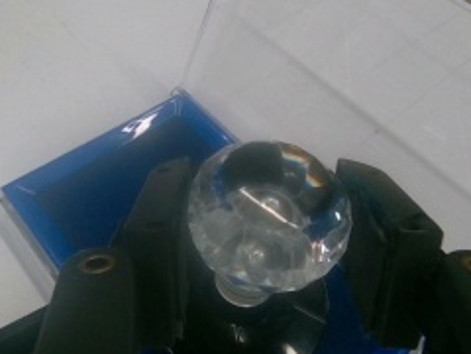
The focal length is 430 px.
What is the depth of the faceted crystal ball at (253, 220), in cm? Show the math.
Physical span ≈ 3.2 cm
Edges: (194, 237), (345, 194)
Span in pixels = √((345 - 194)² + (237 - 194)²) = 157 px
Depth = focal length × physical span / span in pixels = 430 × 3.2 / 157 = 8.8 cm
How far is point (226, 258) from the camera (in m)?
0.084
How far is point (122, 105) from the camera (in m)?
0.202
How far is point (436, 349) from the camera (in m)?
0.070
